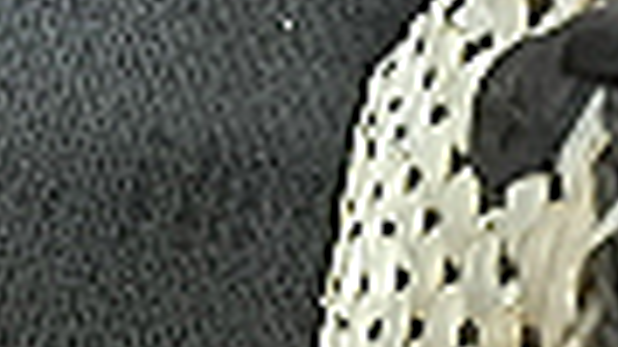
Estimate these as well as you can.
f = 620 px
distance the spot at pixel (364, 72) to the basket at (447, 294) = 14.7 centimeters
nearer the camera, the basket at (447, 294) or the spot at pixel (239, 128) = The basket at (447, 294)
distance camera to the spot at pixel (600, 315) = 8.8 centimeters
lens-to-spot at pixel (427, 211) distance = 17.1 centimeters
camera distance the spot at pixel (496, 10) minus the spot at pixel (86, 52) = -9.0 centimeters
